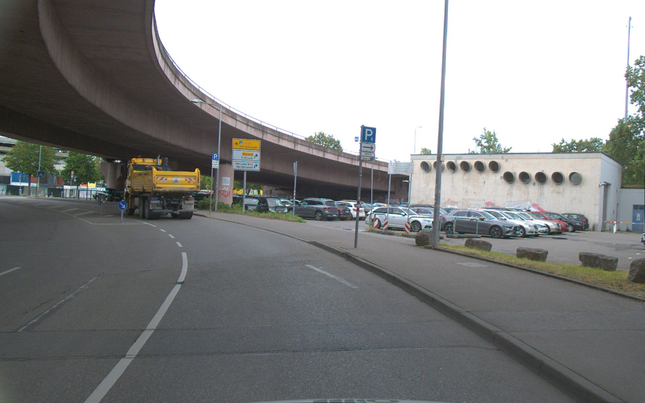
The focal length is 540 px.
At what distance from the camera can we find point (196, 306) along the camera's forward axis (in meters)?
7.72

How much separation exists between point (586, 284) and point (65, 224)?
23.7m

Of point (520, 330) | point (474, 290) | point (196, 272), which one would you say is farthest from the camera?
point (196, 272)

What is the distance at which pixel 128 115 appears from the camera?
3852 centimetres

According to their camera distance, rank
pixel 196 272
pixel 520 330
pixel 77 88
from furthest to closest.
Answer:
pixel 77 88 → pixel 196 272 → pixel 520 330

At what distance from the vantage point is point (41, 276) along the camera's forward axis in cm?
1045

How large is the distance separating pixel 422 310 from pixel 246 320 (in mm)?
2421

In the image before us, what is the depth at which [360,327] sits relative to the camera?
6517 mm

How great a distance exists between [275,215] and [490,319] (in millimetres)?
26699

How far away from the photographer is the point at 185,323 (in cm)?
668

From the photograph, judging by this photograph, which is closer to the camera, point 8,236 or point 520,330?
point 520,330

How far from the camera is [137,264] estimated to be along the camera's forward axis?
40.4 feet

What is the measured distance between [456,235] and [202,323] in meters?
23.0

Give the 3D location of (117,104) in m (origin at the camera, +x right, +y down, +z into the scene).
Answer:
(-14.17, -6.00, 36.50)

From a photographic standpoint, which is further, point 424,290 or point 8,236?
point 8,236

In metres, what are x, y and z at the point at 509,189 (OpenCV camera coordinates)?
(17.90, -0.85, 53.44)

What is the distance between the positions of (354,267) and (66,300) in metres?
6.02

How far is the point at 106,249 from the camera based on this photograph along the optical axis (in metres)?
15.5

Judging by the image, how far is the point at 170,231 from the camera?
75.1 feet

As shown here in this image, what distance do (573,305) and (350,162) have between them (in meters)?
61.0

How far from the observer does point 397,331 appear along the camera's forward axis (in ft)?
20.7

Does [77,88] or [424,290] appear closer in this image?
[424,290]

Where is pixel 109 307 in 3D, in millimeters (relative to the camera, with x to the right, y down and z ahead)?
(-3101, 1472, 7688)
